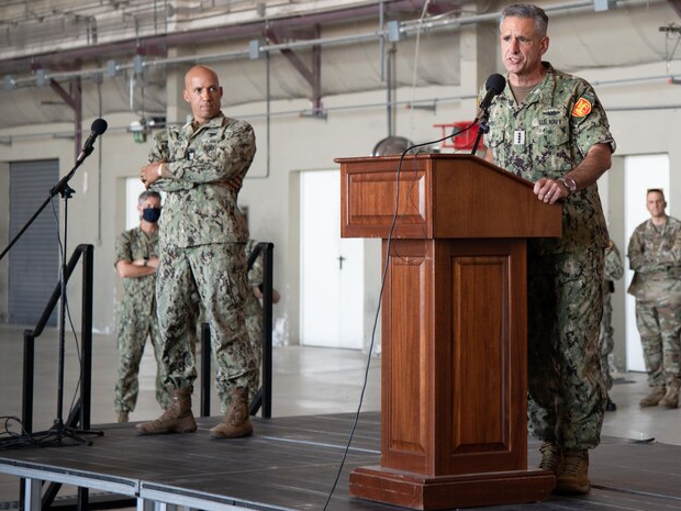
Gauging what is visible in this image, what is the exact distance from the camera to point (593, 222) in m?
5.71

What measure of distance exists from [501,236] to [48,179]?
2393 centimetres

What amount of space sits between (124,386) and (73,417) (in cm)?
364

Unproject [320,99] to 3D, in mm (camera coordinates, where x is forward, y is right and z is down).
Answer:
(22316, -257, -1973)

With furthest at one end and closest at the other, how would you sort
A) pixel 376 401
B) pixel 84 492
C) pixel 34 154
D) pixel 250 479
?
pixel 34 154 > pixel 376 401 > pixel 84 492 > pixel 250 479

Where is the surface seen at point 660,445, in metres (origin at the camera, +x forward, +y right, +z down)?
(7.83, 1.42, 0.84)

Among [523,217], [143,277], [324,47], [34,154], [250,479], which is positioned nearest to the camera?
[523,217]

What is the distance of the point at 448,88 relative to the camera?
65.9ft

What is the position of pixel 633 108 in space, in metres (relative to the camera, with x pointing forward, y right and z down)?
(17.17, 2.85, -1.43)

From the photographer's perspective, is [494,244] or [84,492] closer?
[494,244]

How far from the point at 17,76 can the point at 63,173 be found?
2050mm

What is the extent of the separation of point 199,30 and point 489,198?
17.8 metres

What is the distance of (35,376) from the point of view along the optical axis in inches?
741

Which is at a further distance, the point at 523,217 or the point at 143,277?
the point at 143,277

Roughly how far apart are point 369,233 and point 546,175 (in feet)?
2.43

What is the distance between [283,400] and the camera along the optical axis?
51.6 feet

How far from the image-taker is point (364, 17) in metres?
20.3

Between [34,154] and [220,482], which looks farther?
[34,154]

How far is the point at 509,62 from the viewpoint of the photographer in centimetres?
562

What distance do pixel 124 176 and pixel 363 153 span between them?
19.7ft

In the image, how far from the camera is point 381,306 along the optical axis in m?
5.37

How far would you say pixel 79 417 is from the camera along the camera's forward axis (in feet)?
27.6

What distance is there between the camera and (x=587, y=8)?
54.6 ft
